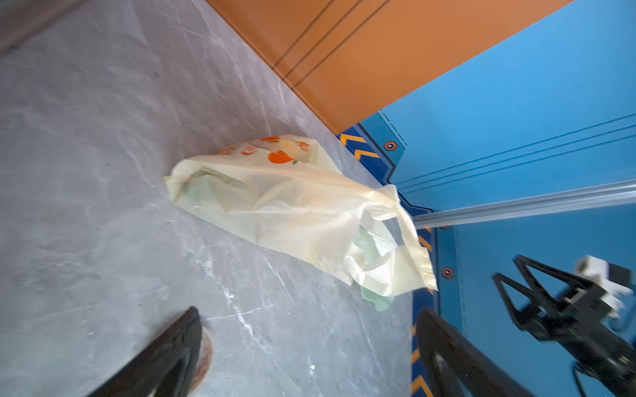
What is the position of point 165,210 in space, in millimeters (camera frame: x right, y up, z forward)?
(-234, -22, 357)

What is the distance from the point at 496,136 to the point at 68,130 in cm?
87.6

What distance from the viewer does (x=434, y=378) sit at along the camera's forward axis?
0.08 meters

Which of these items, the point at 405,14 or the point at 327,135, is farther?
the point at 327,135

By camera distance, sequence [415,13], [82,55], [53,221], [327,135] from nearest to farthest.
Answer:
1. [53,221]
2. [82,55]
3. [415,13]
4. [327,135]

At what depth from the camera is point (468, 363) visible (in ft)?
0.21

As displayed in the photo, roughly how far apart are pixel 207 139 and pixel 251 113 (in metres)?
0.13

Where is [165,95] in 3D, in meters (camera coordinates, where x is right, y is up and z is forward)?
(-0.259, 0.165, 0.392)

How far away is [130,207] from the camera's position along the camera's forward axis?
0.33 metres

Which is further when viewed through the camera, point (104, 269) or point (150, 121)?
point (150, 121)

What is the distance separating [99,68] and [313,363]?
635mm

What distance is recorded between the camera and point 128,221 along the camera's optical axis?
323 millimetres

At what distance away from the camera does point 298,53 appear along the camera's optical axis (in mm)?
560

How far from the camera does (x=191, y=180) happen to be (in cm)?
36.1

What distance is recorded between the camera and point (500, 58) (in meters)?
0.46

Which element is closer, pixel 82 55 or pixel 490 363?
pixel 490 363

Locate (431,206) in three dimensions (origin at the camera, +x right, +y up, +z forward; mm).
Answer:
(488, -44, 909)

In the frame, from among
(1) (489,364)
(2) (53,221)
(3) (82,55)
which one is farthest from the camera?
(3) (82,55)

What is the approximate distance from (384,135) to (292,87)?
0.31 m

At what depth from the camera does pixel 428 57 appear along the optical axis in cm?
49.3

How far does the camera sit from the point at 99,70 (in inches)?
13.18

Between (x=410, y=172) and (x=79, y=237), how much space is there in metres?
0.83

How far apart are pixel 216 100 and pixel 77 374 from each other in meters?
0.43
